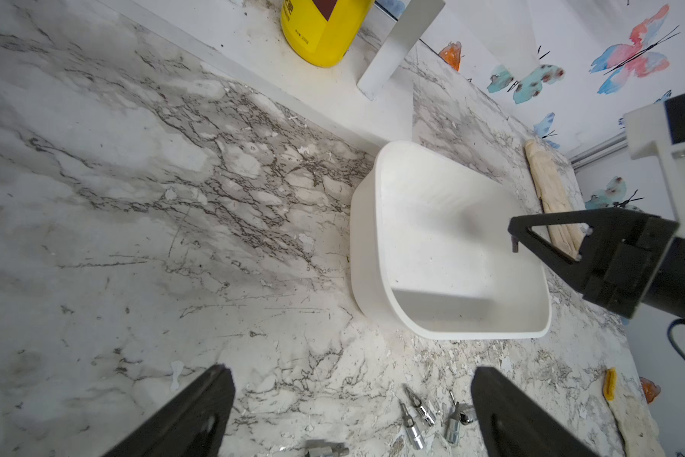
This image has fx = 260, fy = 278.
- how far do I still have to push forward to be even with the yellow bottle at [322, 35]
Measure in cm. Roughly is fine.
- 23 cm
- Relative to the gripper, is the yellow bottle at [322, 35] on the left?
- yes
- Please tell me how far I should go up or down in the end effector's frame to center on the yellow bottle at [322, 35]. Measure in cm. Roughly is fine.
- up 13 cm
